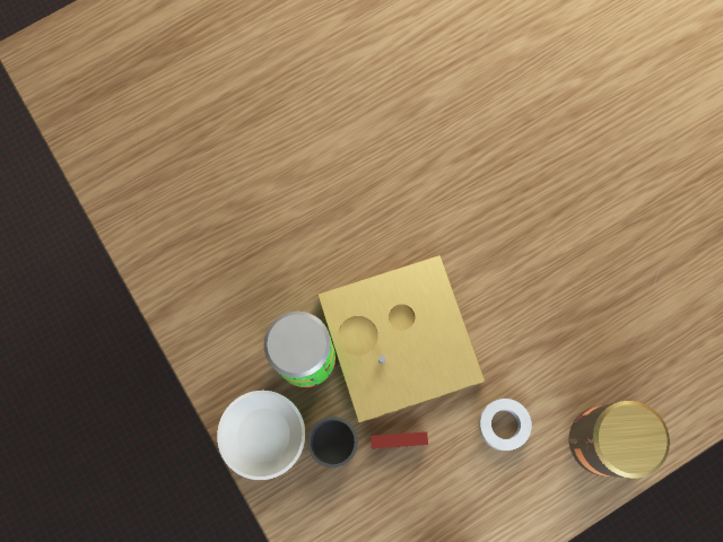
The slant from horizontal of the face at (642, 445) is 0°.
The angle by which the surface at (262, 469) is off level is 51°.
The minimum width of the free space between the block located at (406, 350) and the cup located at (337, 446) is 0.8 cm.
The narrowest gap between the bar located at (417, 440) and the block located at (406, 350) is 1.7 cm.
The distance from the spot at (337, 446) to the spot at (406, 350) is 12.9 cm.
